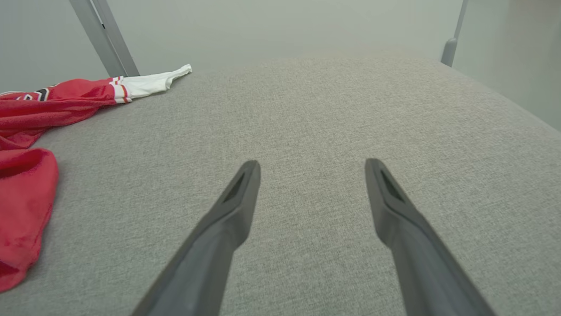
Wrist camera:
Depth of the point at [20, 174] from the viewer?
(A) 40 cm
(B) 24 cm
B
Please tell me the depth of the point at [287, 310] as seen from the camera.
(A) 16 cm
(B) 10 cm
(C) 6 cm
A
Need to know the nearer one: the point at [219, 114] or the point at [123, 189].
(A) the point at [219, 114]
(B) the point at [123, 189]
B
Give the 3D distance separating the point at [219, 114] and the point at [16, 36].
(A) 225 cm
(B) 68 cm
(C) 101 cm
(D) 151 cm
B
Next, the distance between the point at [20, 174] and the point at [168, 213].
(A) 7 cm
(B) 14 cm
B
